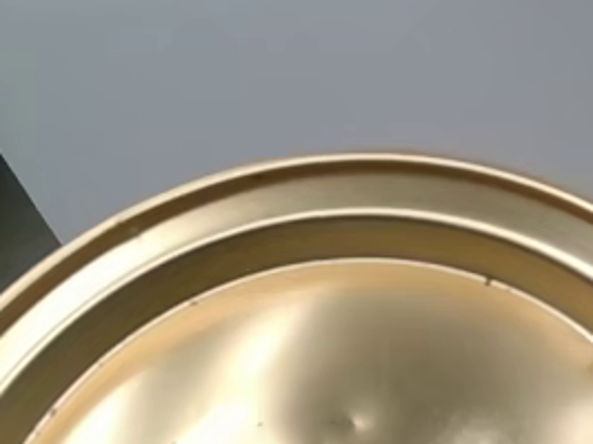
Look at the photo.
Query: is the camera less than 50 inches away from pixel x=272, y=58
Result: Yes.
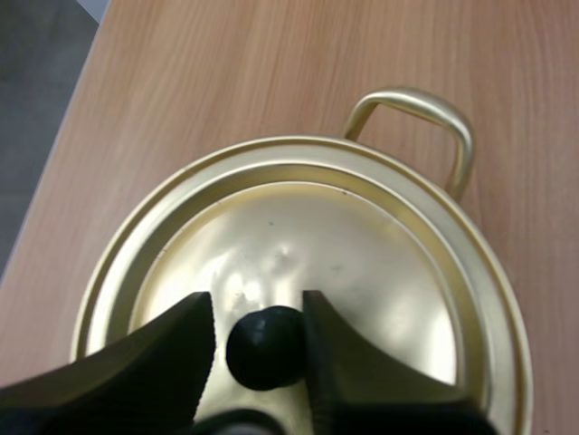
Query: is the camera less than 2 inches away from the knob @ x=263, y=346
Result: No.
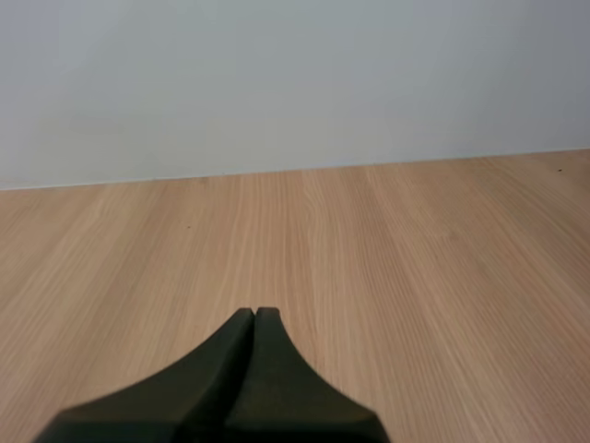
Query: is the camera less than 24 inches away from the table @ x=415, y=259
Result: Yes.
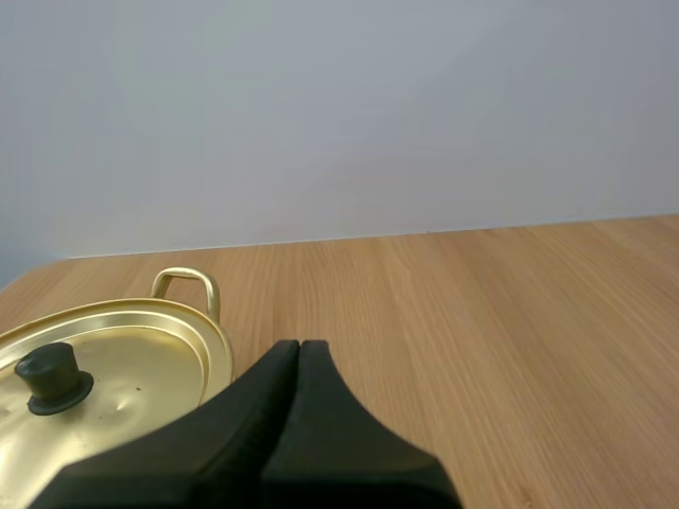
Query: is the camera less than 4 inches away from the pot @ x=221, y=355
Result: No.
